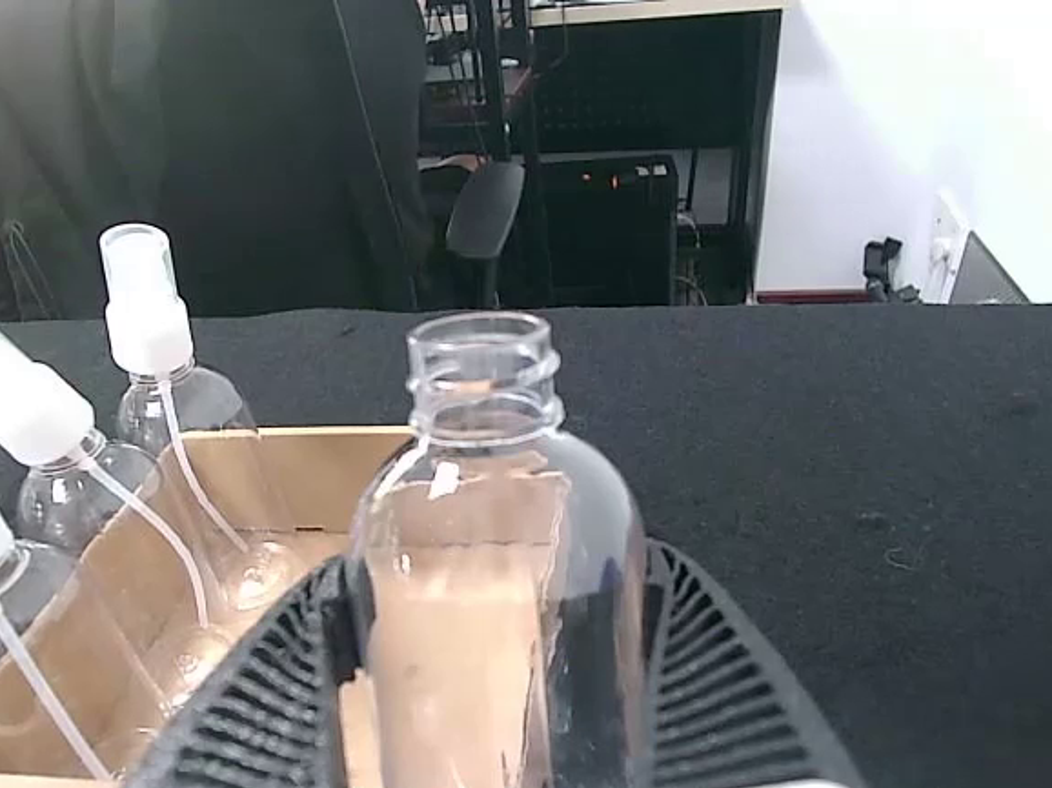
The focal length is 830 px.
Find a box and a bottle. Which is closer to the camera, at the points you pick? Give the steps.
Box: at (323, 468), depth ≈ 31.3 cm
Bottle: at (501, 541), depth ≈ 11.1 cm
Comparison: 11.1 < 31.3
Closer: bottle
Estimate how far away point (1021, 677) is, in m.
0.255
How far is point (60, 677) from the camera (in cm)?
22.9
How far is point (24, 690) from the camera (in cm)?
21.7
